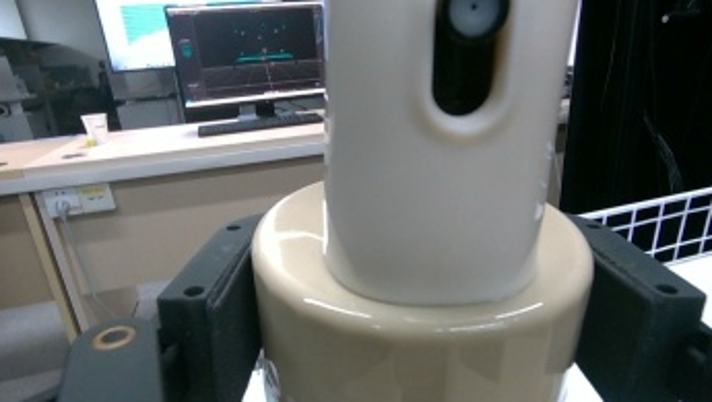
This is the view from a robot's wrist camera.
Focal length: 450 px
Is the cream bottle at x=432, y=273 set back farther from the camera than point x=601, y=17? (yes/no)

no

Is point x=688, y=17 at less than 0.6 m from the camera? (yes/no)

no

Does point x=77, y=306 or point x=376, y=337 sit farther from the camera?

Point x=77, y=306 is more distant.

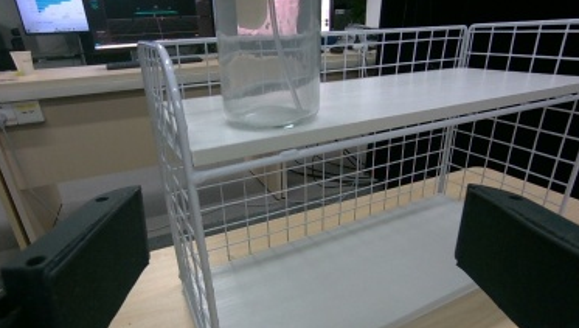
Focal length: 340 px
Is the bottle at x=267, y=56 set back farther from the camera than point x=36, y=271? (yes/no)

yes

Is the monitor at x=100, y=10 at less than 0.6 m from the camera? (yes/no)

no

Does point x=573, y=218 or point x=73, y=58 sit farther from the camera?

Point x=73, y=58 is more distant.

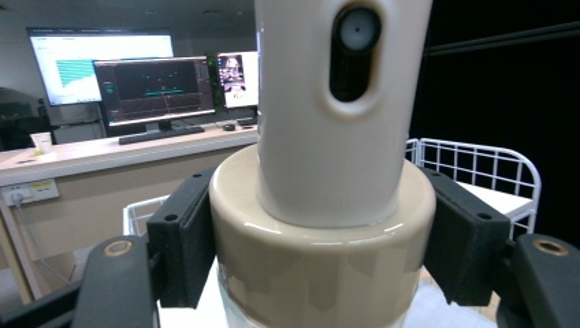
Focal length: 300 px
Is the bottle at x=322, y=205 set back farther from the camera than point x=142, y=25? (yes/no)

no

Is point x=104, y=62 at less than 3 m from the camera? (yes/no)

yes

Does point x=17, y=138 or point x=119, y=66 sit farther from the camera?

Point x=17, y=138 is more distant.

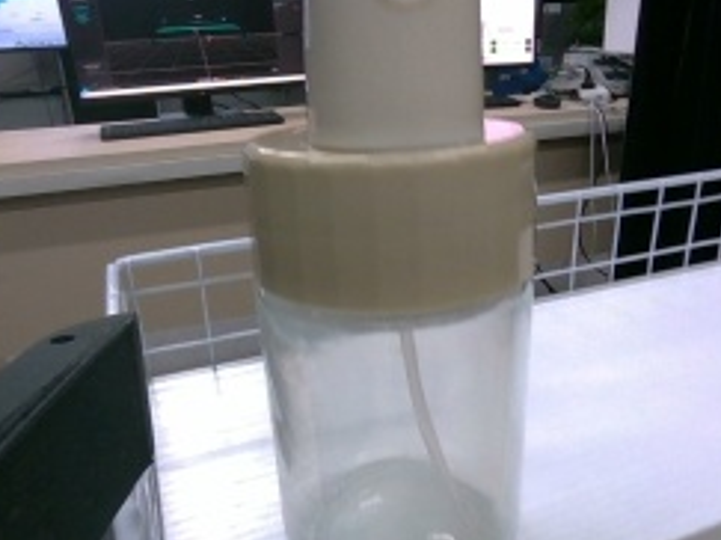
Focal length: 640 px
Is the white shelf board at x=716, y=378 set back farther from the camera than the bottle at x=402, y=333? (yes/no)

yes

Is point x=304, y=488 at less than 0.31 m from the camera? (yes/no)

yes

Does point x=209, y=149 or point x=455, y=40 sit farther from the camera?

Point x=209, y=149 is more distant.

